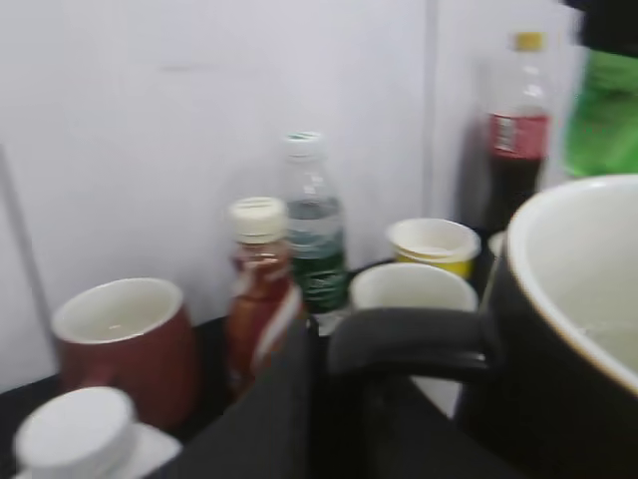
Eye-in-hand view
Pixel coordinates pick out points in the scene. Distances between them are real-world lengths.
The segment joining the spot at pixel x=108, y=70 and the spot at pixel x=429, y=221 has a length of 27.9 centimeters.
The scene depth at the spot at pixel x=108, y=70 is 33.3 centimeters.
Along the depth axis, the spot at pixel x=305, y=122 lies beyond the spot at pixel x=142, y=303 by 8.5 centimeters.
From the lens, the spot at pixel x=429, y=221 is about 43.4 centimeters away.
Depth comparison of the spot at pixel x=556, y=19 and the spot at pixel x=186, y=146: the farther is the spot at pixel x=556, y=19.
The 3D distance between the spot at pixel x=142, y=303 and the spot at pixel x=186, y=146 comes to 12.2 centimeters.
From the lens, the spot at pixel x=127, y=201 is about 36.7 centimeters away.
